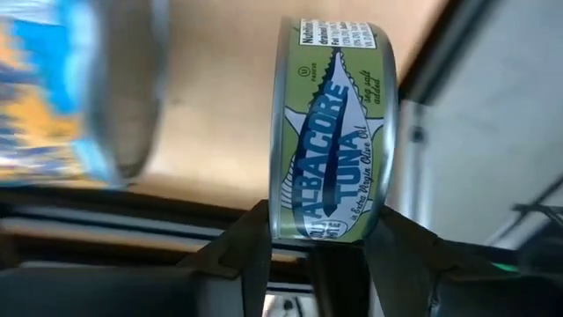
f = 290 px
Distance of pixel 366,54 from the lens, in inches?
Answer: Approx. 3.1 inches.
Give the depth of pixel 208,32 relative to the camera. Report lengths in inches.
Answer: Approx. 5.2 inches.
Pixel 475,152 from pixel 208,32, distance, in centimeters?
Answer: Approx. 18.0 centimeters.
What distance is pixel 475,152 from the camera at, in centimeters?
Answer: Approx. 18.8 centimeters.
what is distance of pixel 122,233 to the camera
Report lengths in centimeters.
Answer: Approx. 17.4 centimeters.
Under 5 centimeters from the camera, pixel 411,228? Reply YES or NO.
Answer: NO.
